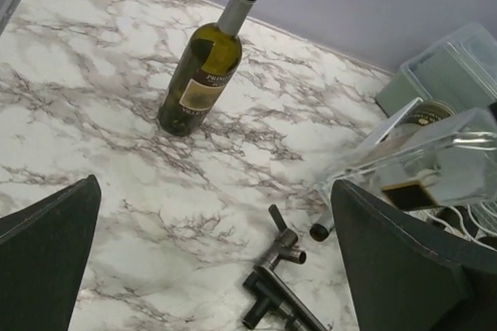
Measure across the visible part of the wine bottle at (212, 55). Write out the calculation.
Real size ≈ 7.1 cm
Edges: (187, 43), (236, 67)
Size in pixels = √((236 - 187)² + (67 - 43)²) = 55 px
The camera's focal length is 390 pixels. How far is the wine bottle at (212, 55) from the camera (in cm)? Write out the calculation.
Distance from the camera = focal length · real size / size in pixels = 390 · 7.1 / 55 = 50.3 cm
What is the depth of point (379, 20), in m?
0.889
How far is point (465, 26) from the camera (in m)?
0.820
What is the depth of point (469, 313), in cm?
6.4
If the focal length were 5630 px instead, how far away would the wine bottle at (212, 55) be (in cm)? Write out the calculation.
Distance from the camera = focal length · real size / size in pixels = 5630 · 7.1 / 55 = 726.8 cm
